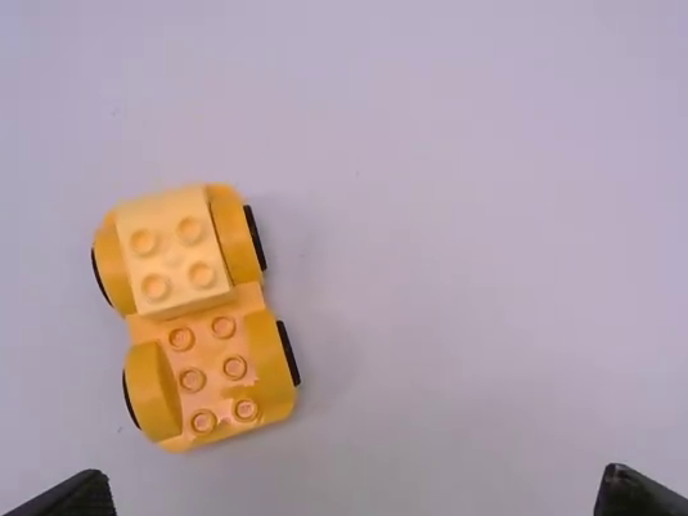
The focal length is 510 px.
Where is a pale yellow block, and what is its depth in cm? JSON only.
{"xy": [170, 246], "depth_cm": 17.2}
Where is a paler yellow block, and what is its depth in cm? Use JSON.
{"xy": [210, 372], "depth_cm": 18.6}
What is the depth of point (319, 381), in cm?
21.1
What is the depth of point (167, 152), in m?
0.219
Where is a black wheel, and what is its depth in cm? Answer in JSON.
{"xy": [280, 327], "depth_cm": 18.7}
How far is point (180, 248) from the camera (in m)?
0.172
